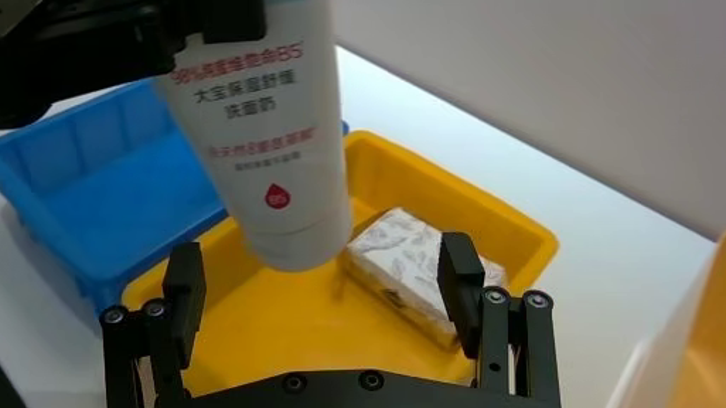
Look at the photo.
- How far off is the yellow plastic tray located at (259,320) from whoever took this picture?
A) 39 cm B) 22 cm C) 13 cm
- A)
